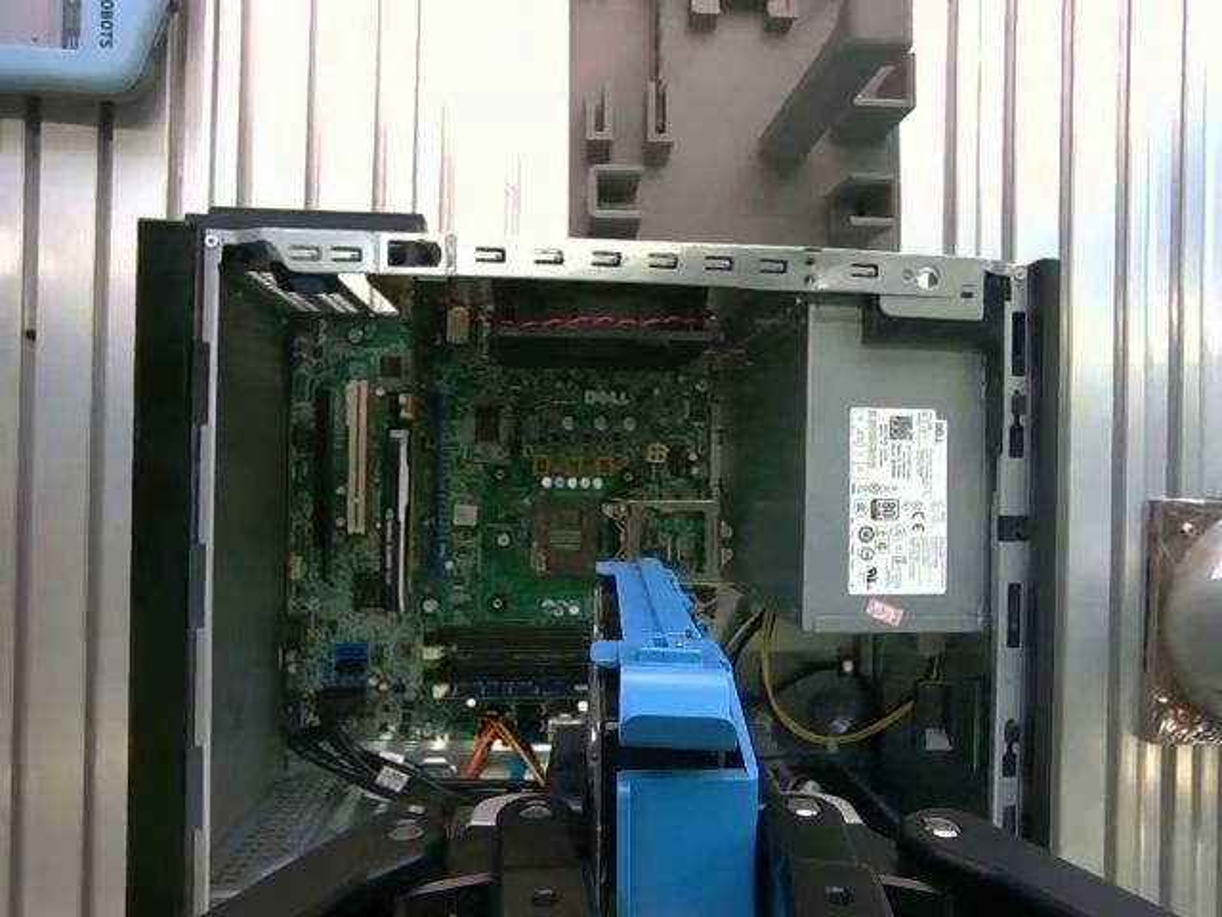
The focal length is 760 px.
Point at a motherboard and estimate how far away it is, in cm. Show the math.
Pixel: (464, 486)
Opposite edges: (289, 525), (719, 528)
Size in pixels = sqrt((719 - 289)^2 + (528 - 525)^2) = 430 px
Real size ≈ 24.5 cm
Distance = focal length * real size / size in pixels = 760 * 24.5 / 430 = 43.3 cm
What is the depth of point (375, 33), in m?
0.457
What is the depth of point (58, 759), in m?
0.436
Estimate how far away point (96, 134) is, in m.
0.444
